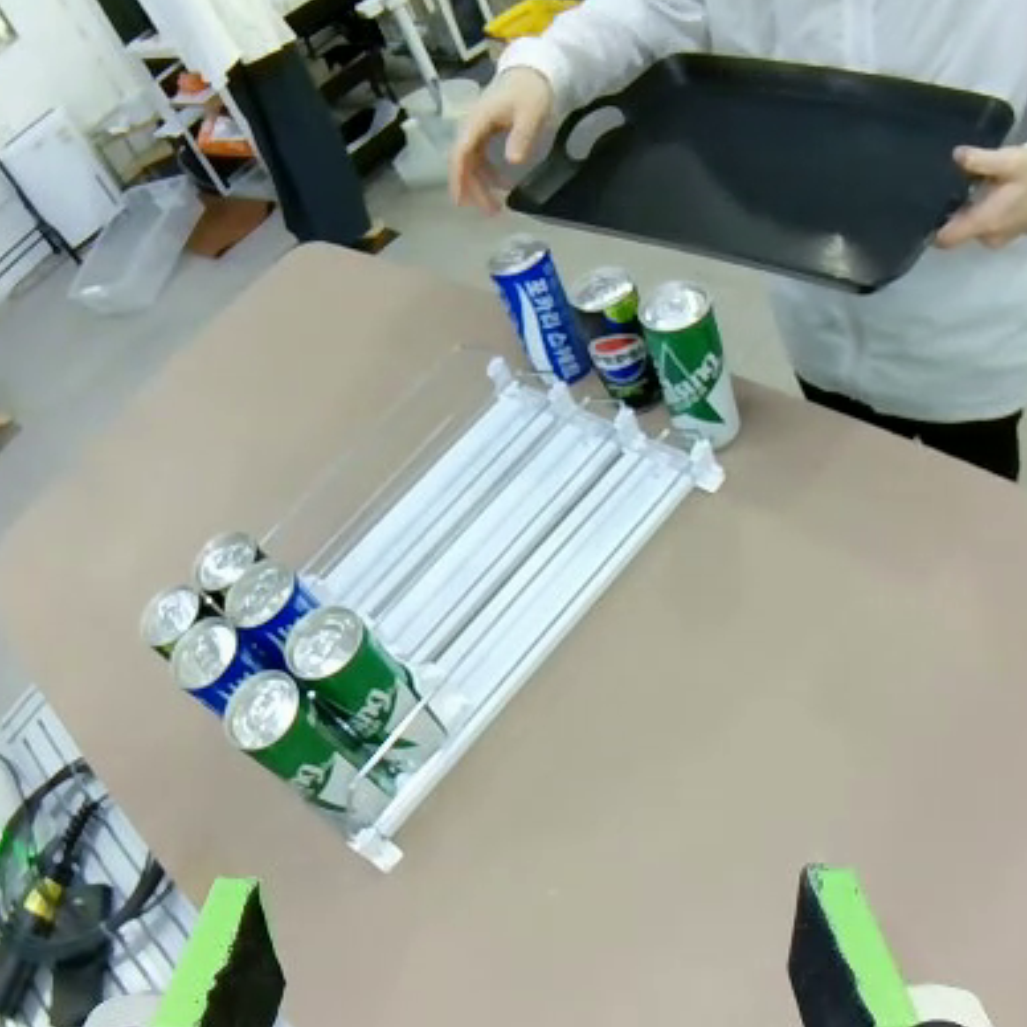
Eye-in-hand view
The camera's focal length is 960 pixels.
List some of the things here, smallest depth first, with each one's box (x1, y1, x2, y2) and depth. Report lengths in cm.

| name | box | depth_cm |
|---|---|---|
| green soda can | [225, 672, 363, 813] | 53.5 |
| green soda can | [286, 606, 447, 765] | 54.8 |
| blue soda can | [169, 617, 262, 715] | 57.6 |
| blue soda can | [225, 561, 318, 672] | 59.1 |
| green soda can | [641, 281, 741, 450] | 63.4 |
| black soda can | [569, 267, 662, 410] | 69.3 |
| blue soda can | [490, 236, 590, 384] | 73.0 |
| white can rack | [262, 352, 725, 871] | 75.6 |
| white trash bin | [394, 79, 482, 188] | 271.2 |
| clear plastic bin | [69, 177, 204, 315] | 311.2 |

